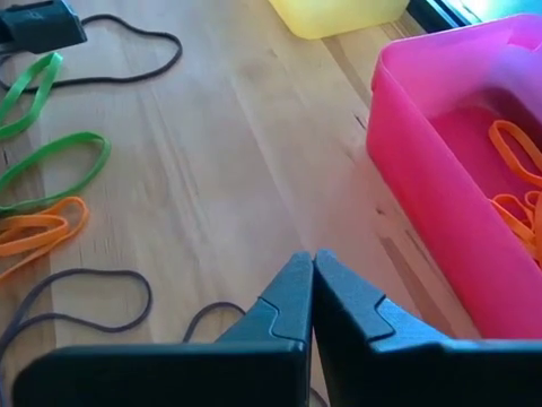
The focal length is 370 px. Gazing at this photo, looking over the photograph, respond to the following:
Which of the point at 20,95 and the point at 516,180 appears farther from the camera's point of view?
the point at 20,95

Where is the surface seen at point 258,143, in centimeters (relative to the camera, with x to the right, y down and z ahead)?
(-0.8, -4.0, 24.7)

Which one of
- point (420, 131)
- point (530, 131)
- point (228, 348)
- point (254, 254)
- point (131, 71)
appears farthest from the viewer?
point (131, 71)

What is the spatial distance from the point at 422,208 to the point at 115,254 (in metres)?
0.171

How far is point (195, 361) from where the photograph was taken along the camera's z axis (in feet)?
0.113

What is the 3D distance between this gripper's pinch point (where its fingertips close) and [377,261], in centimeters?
10.9

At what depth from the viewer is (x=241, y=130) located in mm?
252

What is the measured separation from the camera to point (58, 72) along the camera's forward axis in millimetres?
274

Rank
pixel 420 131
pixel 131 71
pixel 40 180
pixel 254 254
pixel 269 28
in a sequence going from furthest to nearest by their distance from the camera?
1. pixel 269 28
2. pixel 131 71
3. pixel 40 180
4. pixel 254 254
5. pixel 420 131

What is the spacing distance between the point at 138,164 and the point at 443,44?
0.199m

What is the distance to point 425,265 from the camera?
8.13 inches

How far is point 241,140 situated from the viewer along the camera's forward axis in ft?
0.813

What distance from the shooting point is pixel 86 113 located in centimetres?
25.5

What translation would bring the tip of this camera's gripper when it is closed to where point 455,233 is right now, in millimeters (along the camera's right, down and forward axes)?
(77, -4, 69)

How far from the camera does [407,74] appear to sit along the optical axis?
0.715ft

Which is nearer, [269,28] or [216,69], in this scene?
[216,69]

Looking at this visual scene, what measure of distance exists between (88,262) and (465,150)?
0.808 ft

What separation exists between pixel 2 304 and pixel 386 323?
7.92 inches

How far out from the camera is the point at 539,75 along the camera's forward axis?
234mm

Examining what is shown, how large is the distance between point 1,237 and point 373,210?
0.696ft

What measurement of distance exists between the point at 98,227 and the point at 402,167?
17.6 centimetres

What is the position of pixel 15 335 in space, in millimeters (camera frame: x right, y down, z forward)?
(-124, 64, 180)

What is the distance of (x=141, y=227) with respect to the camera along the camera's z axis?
0.212 metres

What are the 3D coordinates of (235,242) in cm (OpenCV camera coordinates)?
(-2.0, 2.2, 20.9)

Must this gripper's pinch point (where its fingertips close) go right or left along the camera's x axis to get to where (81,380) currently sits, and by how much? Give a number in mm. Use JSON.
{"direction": "left", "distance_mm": 32}

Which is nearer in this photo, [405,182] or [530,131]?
[405,182]

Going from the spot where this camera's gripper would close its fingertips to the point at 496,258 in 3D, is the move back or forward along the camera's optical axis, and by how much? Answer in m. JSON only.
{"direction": "forward", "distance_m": 0.046}
